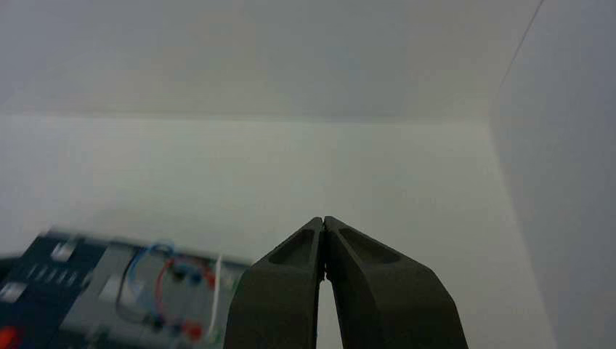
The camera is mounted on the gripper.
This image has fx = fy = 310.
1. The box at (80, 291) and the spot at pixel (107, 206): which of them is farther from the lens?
The spot at pixel (107, 206) is further away.
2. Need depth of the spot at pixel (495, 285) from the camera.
The depth is 0.38 meters.
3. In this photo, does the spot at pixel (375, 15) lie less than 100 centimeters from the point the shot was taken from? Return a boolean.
True
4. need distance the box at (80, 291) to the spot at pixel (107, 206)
It comes to 0.15 meters.
